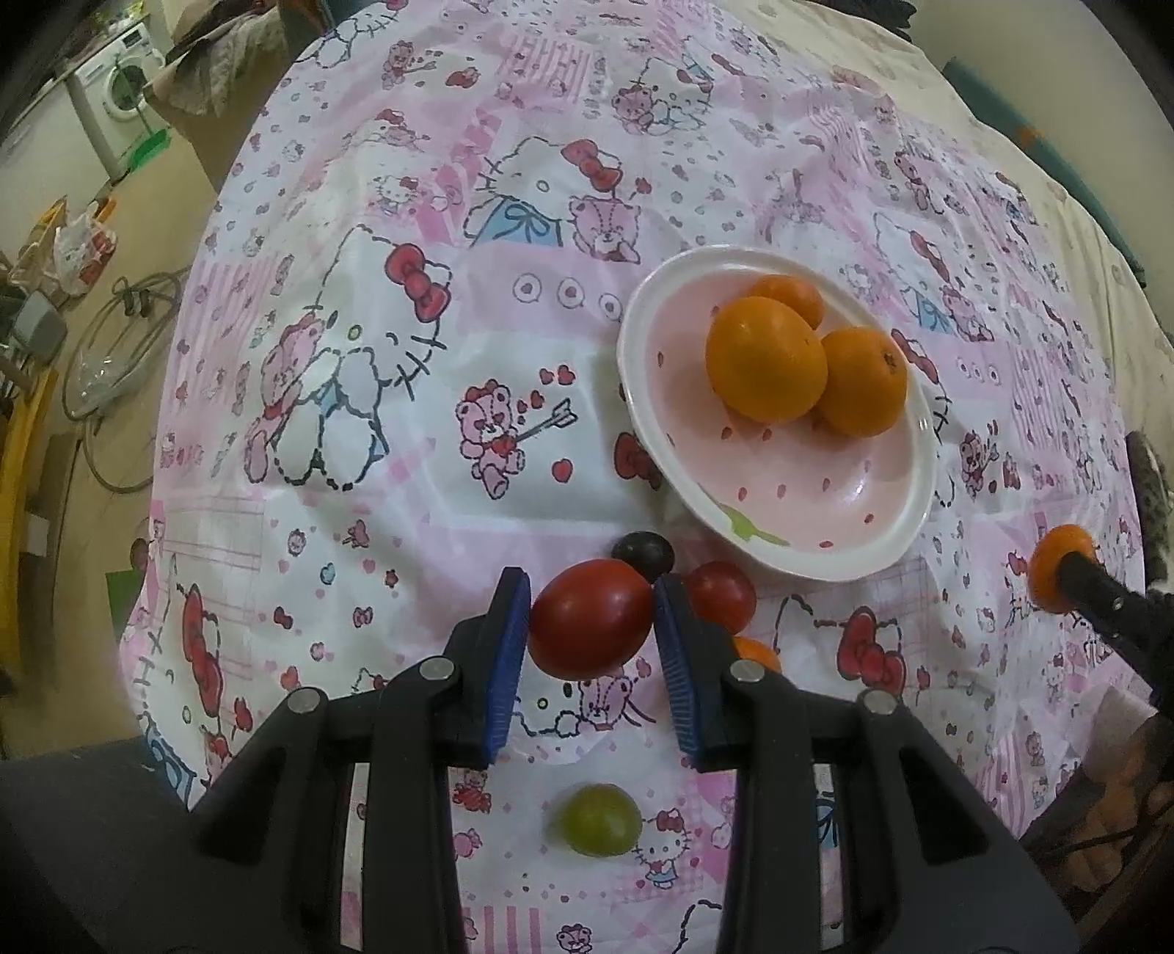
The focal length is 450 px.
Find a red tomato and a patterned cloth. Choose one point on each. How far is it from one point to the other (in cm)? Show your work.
Red tomato: at (593, 614), depth ~ 11.0 cm
Patterned cloth: at (393, 402), depth ~ 18.0 cm
Difference across the image ~ 10.7 cm
Depth difference = 18.0 - 11.0 = 7.0 cm
Total distance = sqrt(difference across the image**2 + depth difference**2) = sqrt(10.7**2 + 7.0**2) = 12.8 cm
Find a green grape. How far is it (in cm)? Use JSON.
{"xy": [601, 823], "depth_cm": 13.0}
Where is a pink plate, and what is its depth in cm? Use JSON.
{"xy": [821, 505], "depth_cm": 21.5}
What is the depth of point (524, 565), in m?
0.175
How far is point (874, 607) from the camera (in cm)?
19.3
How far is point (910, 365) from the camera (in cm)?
24.4
